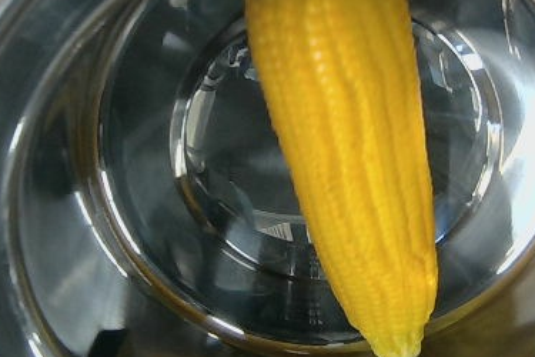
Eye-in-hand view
Given the wrist camera frame, should the end effector be moved up or down to point directly at the pot near (x=109, y=187)?
Options: down | up
up
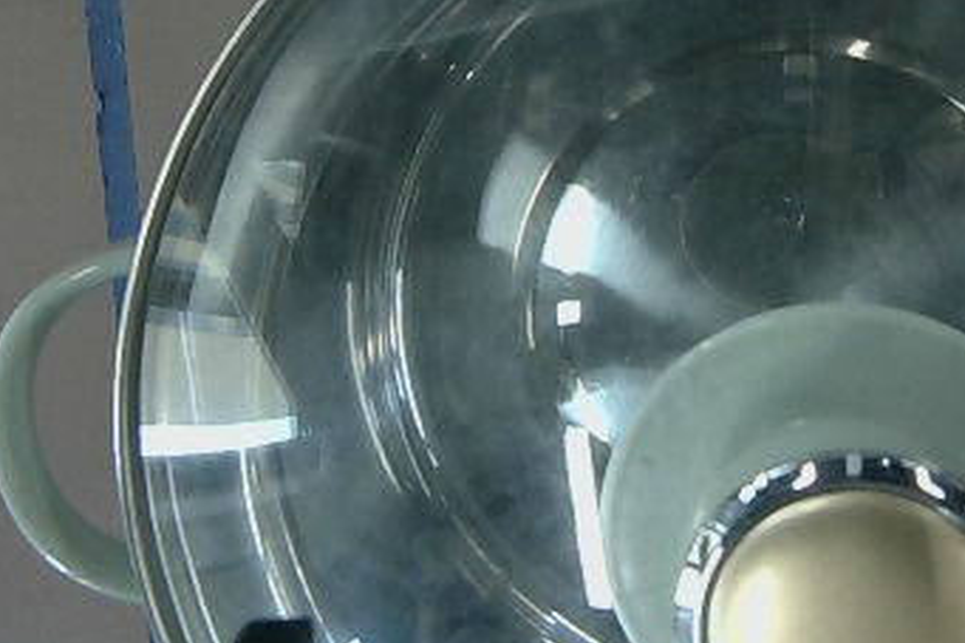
Given the wrist camera frame, should the end effector be moved up or down to point directly at the lid near (x=689, y=52)?
Options: down | up
up
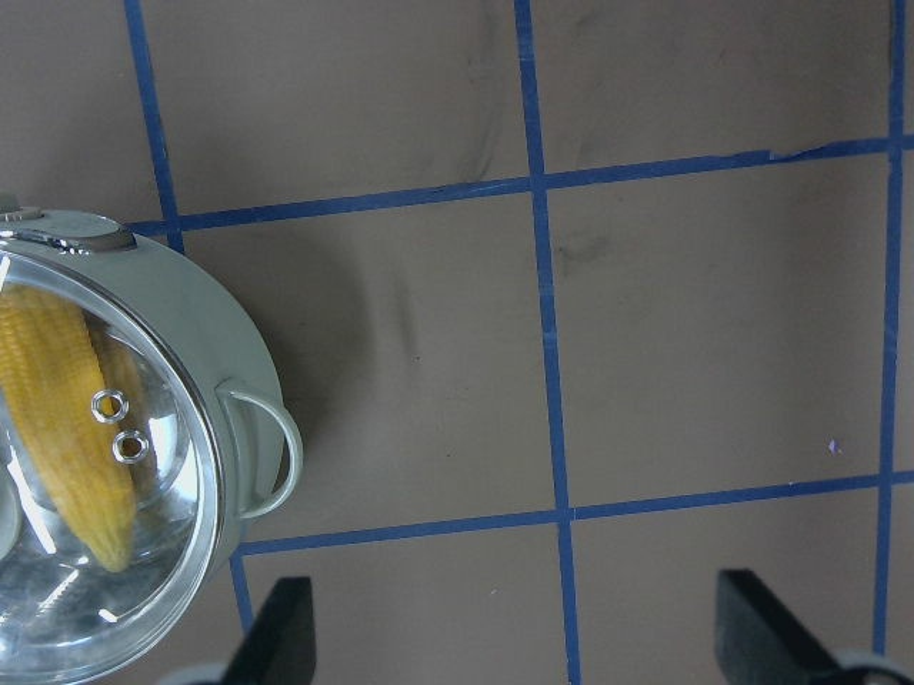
Given the wrist camera frame, should the end effector be moved up or down to point directly at the corn near (x=52, y=378)?
Options: down | up
up
